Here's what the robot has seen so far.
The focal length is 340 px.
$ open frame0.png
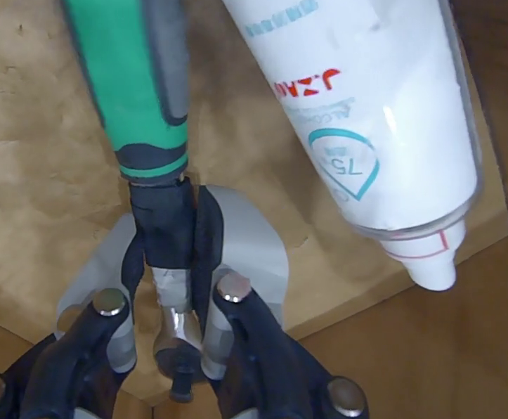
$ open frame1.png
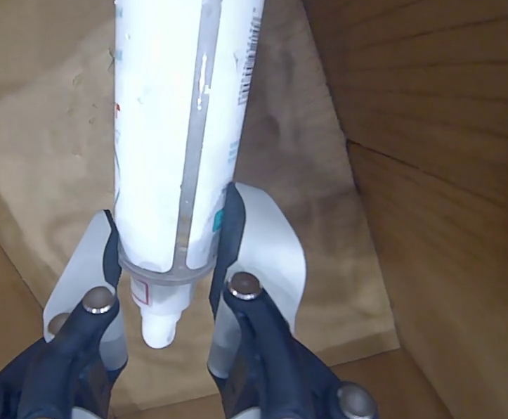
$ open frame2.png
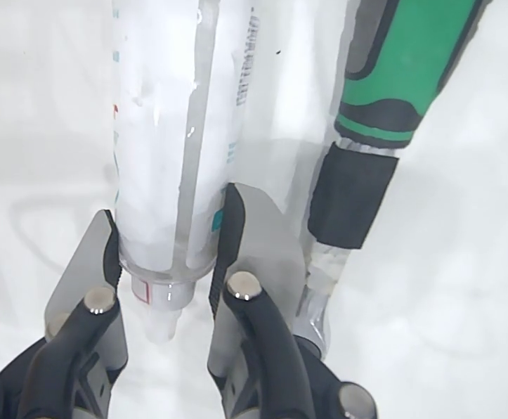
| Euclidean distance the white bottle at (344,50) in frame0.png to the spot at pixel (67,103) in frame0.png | 79 mm |
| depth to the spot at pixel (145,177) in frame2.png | 91 mm |
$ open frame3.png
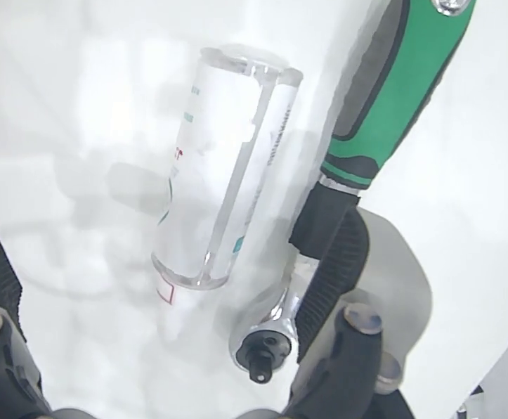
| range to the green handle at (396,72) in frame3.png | 128 mm |
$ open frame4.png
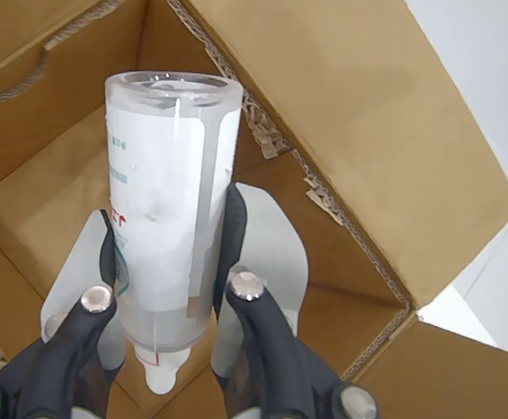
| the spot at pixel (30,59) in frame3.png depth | 137 mm |
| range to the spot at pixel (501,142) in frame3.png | 167 mm |
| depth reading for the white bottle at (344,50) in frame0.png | 71 mm |
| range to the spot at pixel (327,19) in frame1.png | 140 mm |
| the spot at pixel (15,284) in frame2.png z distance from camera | 191 mm |
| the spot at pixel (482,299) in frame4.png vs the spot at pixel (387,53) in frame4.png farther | The spot at pixel (482,299) in frame4.png |
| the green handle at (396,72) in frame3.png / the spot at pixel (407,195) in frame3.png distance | 67 mm |
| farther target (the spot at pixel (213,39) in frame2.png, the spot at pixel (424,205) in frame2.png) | The spot at pixel (424,205) in frame2.png |
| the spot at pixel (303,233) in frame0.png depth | 147 mm |
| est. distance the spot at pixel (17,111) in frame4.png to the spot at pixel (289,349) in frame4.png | 238 mm |
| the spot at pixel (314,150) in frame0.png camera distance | 94 mm |
